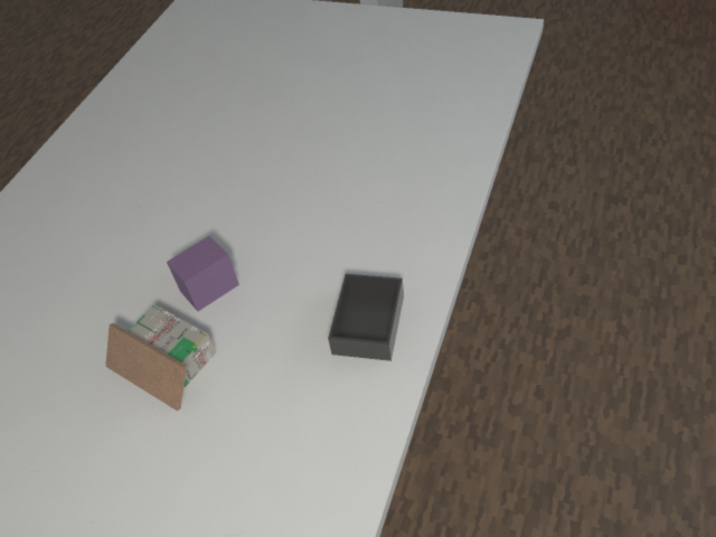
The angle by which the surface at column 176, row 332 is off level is 0 deg.
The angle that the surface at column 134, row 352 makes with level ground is 58 deg.
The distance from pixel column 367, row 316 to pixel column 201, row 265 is 0.26 m.
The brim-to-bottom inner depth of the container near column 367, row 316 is 0.04 m.
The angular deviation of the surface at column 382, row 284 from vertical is 1 deg.
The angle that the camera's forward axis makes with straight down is 41 deg.
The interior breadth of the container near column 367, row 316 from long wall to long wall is 0.08 m.
